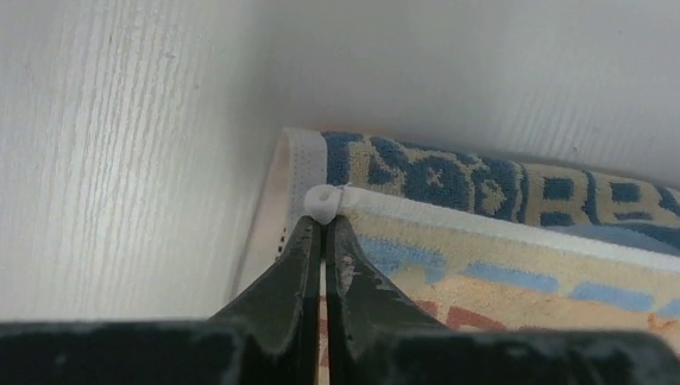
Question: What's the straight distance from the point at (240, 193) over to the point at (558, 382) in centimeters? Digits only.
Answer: 19.4

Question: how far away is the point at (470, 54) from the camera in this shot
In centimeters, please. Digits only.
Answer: 22.1

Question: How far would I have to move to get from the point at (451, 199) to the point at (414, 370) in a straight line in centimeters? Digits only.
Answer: 18.5

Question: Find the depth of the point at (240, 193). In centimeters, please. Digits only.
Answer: 21.8

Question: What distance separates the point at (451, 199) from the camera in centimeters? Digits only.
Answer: 21.3

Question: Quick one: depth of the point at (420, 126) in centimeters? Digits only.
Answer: 22.7

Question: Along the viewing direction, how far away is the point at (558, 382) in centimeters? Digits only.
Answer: 3.2

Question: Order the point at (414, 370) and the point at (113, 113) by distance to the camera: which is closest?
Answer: point at (414, 370)

